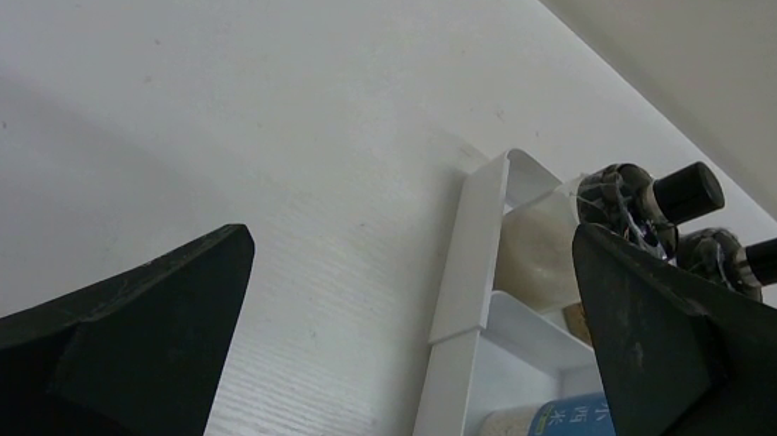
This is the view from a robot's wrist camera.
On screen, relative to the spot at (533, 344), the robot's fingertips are higher.
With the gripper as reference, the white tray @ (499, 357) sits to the right.
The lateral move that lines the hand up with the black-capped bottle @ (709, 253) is 16.8 centimeters right.
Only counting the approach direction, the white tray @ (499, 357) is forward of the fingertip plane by 4.0 centimeters.
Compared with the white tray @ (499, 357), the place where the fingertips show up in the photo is higher.
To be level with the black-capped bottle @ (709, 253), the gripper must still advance 8.4 centimeters.
